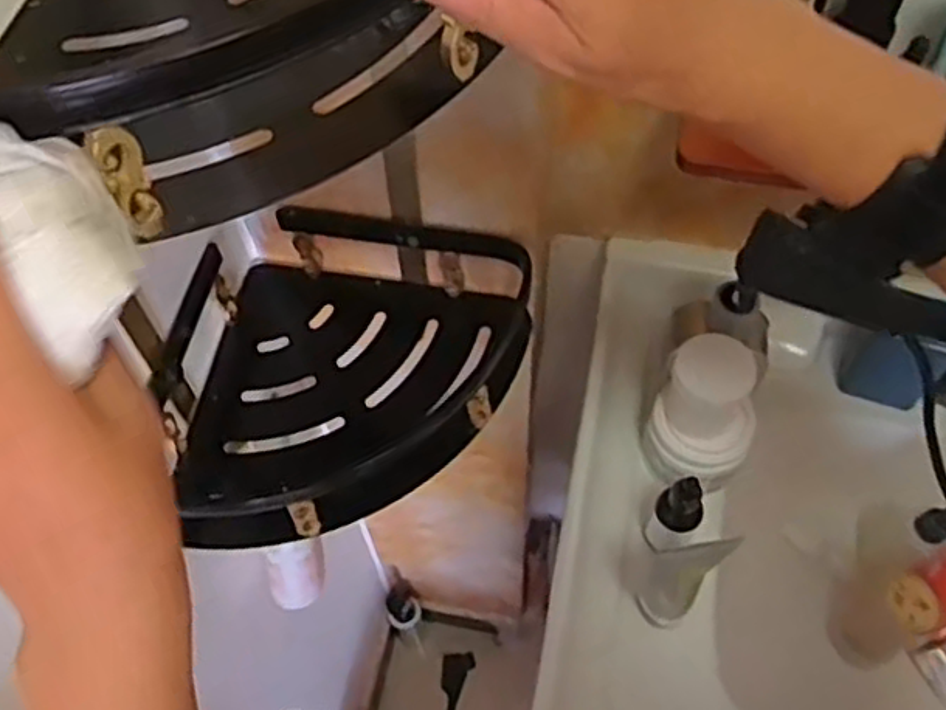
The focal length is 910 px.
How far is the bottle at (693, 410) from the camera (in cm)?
76.3
